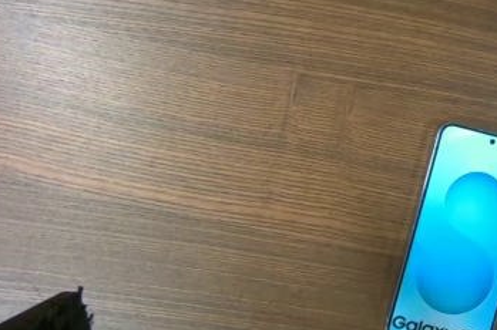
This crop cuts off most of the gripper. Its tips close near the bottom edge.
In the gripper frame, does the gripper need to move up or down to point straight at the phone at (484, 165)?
down

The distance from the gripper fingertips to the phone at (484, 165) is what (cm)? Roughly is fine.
23 cm

